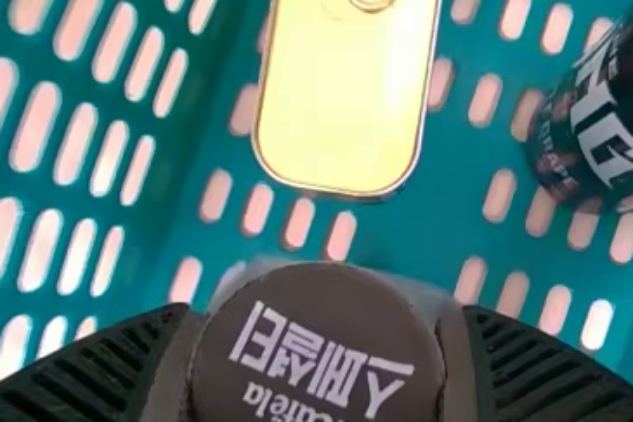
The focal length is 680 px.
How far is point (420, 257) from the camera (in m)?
0.275
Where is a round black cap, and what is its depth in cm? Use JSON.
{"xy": [316, 369], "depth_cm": 10.2}
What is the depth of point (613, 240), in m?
0.274
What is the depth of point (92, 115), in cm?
20.7
